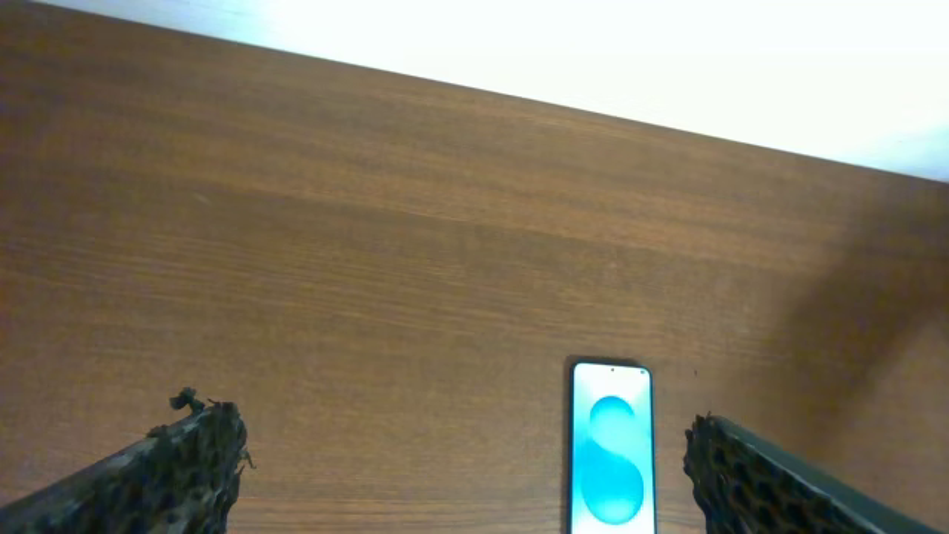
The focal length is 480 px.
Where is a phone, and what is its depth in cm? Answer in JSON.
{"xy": [611, 463], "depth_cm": 41.2}
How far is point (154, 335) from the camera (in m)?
0.38
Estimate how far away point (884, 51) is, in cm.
40.8
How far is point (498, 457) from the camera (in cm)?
40.2
